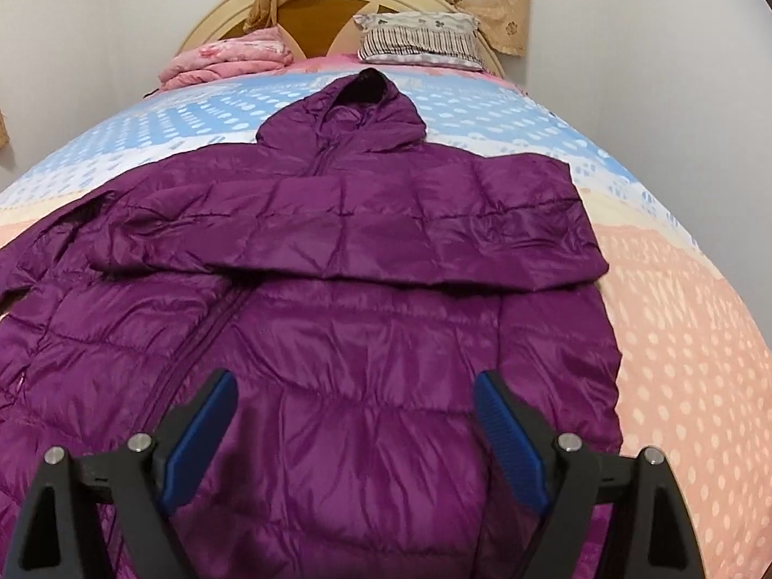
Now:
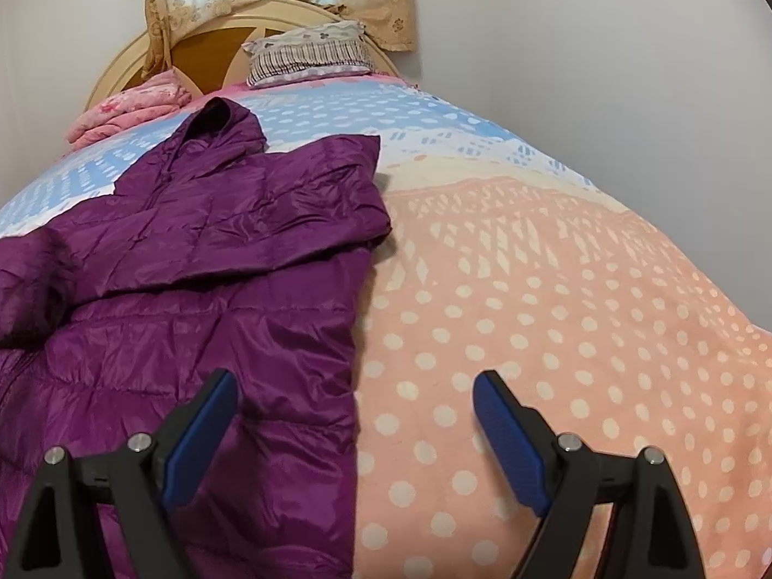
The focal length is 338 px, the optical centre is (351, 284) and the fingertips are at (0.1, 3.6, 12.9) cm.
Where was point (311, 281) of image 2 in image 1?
[571, 311]
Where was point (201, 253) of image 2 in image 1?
[442, 253]
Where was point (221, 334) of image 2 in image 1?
[513, 354]
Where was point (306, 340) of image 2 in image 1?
[594, 371]
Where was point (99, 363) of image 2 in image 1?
[361, 369]
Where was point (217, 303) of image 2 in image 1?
[488, 316]
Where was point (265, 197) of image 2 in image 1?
[491, 204]
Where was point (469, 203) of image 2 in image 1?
[634, 250]
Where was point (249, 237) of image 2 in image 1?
[481, 244]
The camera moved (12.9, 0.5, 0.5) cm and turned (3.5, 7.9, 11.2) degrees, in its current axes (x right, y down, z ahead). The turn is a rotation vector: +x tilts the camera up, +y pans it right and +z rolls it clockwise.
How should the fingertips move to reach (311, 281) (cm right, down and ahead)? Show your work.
In image 1: (571, 311)
Lens distortion: too large to triangulate
Depth ≈ 17.8 cm
Right of the camera = (x − centre x) × depth / focal length = (311 − 351) × 17.8 / 338 = -2.1 cm
Down from the camera = (y − centre y) × depth / focal length = (281 − 284) × 17.8 / 338 = -0.2 cm
From the fingertips = (right, down, depth) − fingertips = (-2.1, -0.2, 17.8) − (0.1, 3.6, 12.9) = (-2.2, -3.8, 4.9) cm
Would the fingertips close on that exact spot? no
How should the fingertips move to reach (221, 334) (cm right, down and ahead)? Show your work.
In image 1: (513, 354)
Lens distortion: too large to triangulate
Depth ≈ 15.6 cm
Right of the camera ≈ -6.4 cm
Down from the camera ≈ 2.4 cm
From the fingertips = (right, down, depth) − fingertips = (-6.4, 2.4, 15.6) − (0.1, 3.6, 12.9) = (-6.5, -1.2, 2.7) cm
Would the fingertips close on that exact spot? no
